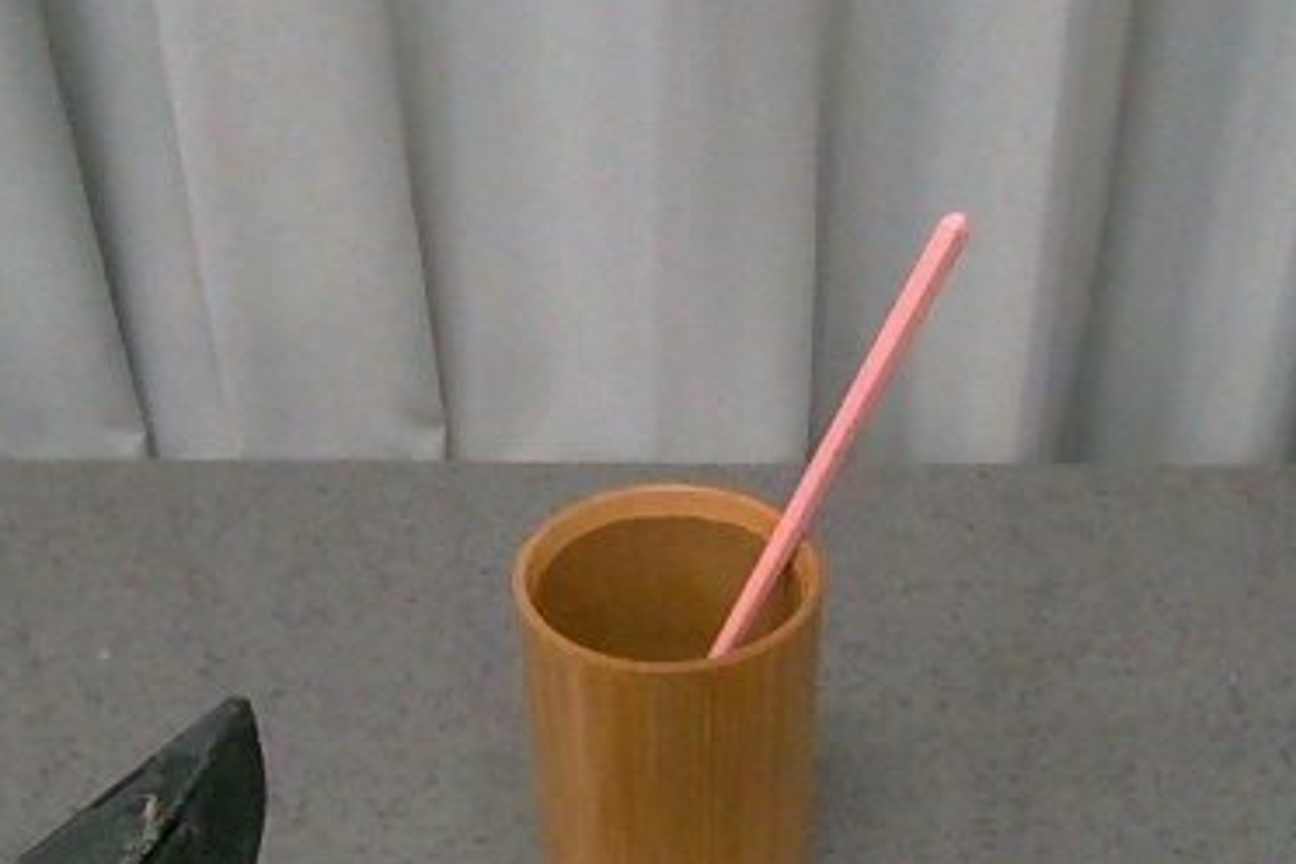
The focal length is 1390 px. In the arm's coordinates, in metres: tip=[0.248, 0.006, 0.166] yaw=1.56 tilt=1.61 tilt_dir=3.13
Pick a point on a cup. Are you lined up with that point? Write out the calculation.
Cup: at (670, 747)
Going straight down, the gripper lands: below the image
Error right in the image ≈ -0.019 m
Error up in the image ≈ 0.192 m
Image right, in the arm's axes = (cos(yaw), sin(yaw)) = (cos(1.56), sin(1.56)) = (0.011, 1.000)
Image up, in the arm's axes = (-sin(yaw), cos(yaw)) = (-1.000, 0.011)
Move = error right * image right + error up * image up = -0.019 * (0.011, 1.000) + 0.192 * (-1.000, 0.011) = (-0.192, -0.017) m
New position = tip + move = (0.248, 0.006) + (-0.192, -0.017) = (0.056, -0.011) m
Length of the move = sqrt((-0.192)^2 + (-0.017)^2) = 0.193 m
Lined up (within 0.02 m)? 0.193 >= 0.02, so no
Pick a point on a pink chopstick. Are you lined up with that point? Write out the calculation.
Pink chopstick: at (918, 294)
Going straight down, the gripper lands: below the image
Error right in the image ≈ 0.047 m
Error up in the image ≈ 0.257 m
Image right, in the arm's axes = (cos(yaw), sin(yaw)) = (cos(1.56), sin(1.56)) = (0.011, 1.000)
Image up, in the arm's axes = (-sin(yaw), cos(yaw)) = (-1.000, 0.011)
Move = error right * image right + error up * image up = 0.047 * (0.011, 1.000) + 0.257 * (-1.000, 0.011) = (-0.256, 0.050) m
New position = tip + move = (0.248, 0.006) + (-0.256, 0.050) = (-0.008, 0.056) m
Length of the move = sqrt((-0.256)^2 + 0.050^2) = 0.261 m
Lined up (within 0.02 m)? 0.261 >= 0.02, so no
